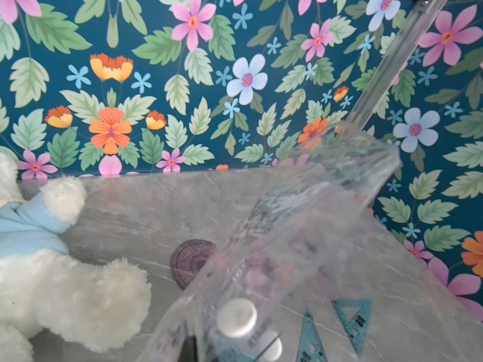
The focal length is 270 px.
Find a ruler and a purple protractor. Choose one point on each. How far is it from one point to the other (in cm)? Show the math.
Ruler: pixel (355, 325), depth: about 40.1 cm
Purple protractor: pixel (189, 258), depth: about 41.2 cm
Gap in the image plane: about 26.6 cm
Depth gap = 41.2 - 40.1 = 1.1 cm
Straight-line distance = sqrt(gap in the image plane^2 + depth gap^2) = sqrt(26.6^2 + 1.1^2) = 26.6 cm
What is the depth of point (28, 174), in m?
0.461
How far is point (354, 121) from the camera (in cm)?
69.0
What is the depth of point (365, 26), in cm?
53.6
